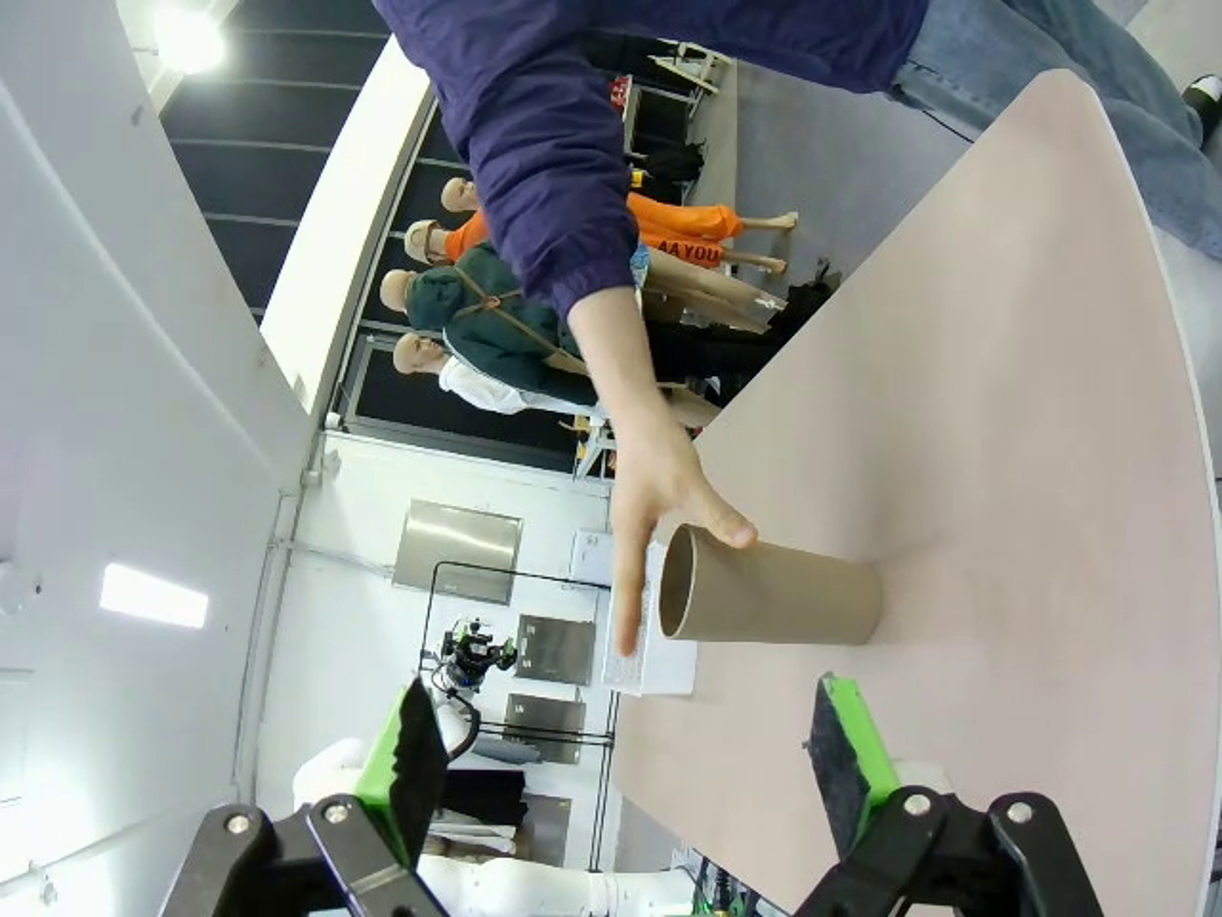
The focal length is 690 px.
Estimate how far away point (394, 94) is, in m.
5.00
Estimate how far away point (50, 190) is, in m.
1.24
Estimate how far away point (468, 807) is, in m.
3.87
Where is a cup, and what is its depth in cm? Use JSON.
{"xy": [766, 593], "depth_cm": 45.7}
